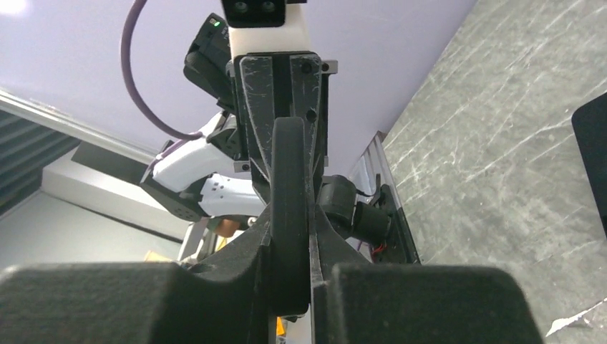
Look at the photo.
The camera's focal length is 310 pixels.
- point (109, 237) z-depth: 3.062 m
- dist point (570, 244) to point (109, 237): 3.617 m
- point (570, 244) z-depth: 0.255 m
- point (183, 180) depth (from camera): 0.486 m
